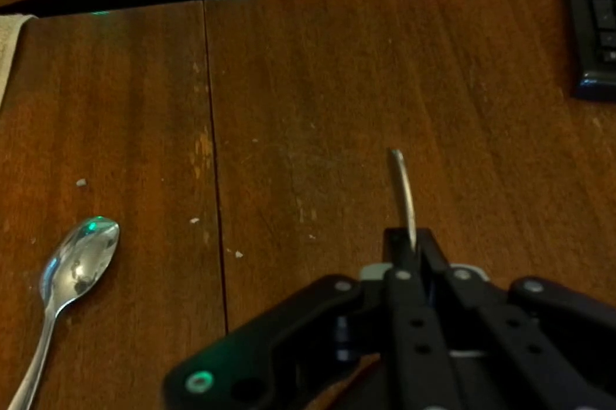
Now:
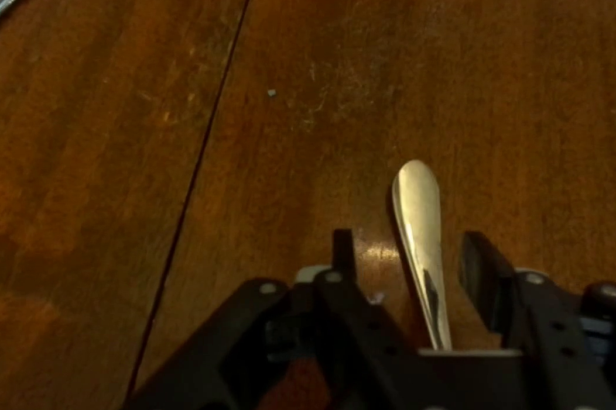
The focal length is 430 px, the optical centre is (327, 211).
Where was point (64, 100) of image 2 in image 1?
out of view
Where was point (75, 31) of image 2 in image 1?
[96, 392]
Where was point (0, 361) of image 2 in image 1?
out of view
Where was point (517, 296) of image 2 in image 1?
on the gripper
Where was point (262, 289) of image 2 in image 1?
on the gripper
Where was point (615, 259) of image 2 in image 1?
out of view
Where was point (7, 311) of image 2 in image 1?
out of view
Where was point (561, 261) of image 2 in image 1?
out of view
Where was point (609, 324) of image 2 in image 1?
on the gripper
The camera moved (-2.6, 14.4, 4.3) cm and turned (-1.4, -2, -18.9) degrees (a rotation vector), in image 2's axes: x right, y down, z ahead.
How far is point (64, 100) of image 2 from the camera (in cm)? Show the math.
Same point in image 1: out of view, so can't triangulate
Estimated depth ~ 20.4 cm
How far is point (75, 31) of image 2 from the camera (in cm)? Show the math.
Same point in image 1: (96, 392)
Lens distortion: small
Corrected for the turn = (96, 392) rotated by (1.4, 2, 18.9) degrees = (74, 297)
Parallax in y = 297 - 31 = 266 px
Pixels from centre = 297 - 211 = 86 px
Depth = (focal length * move down - pixels from centre * move ahead) / parallax = (430 * 14.4 - 86 * 4.3) / 266 = (6192 - 369.8) / 266 = 5822.2 / 266 = 21.9 cm
